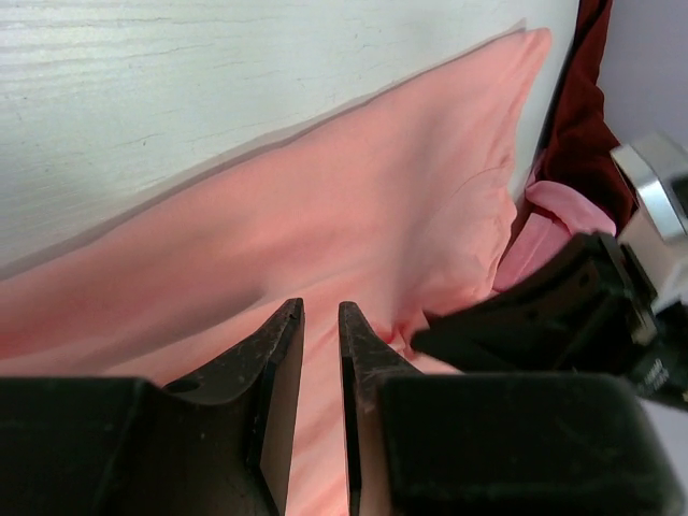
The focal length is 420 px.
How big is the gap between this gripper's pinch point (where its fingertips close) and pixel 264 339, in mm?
47

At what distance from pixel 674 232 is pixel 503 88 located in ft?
0.598

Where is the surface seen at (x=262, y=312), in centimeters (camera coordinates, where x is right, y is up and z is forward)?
(-3.3, -2.2, 18.9)

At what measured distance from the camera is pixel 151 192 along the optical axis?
0.434ft

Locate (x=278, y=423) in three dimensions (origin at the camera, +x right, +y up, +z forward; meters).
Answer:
(-0.012, -0.034, 0.089)

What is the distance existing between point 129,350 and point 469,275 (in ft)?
0.950

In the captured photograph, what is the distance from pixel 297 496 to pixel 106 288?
20.8 cm

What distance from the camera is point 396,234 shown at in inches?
10.25

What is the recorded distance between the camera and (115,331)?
0.135 m

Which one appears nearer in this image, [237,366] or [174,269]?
[237,366]

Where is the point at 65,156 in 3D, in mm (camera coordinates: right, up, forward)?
(-72, 28, 111)

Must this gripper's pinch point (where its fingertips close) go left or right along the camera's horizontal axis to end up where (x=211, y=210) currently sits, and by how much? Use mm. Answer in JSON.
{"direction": "left", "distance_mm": 39}

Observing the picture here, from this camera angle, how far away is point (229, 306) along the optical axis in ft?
0.565

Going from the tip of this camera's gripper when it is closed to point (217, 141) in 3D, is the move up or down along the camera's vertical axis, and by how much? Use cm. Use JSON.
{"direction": "up", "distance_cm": 5.9}

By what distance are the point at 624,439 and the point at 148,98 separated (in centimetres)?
13.5

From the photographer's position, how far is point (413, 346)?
0.907ft

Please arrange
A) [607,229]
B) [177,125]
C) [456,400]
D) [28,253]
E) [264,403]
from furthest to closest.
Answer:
[607,229]
[177,125]
[28,253]
[264,403]
[456,400]

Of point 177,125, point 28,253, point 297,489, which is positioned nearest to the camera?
point 28,253

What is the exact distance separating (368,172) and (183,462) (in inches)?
7.31

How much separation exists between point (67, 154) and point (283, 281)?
10.2 cm

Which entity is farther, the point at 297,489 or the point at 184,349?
the point at 297,489

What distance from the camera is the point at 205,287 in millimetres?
159

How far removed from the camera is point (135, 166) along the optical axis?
0.126 m

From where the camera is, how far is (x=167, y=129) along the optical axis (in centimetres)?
13.1

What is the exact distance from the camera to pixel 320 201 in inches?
7.69

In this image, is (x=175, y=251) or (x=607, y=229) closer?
(x=175, y=251)

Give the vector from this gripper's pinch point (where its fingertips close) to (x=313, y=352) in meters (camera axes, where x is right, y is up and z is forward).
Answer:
(-0.007, -0.032, 0.080)
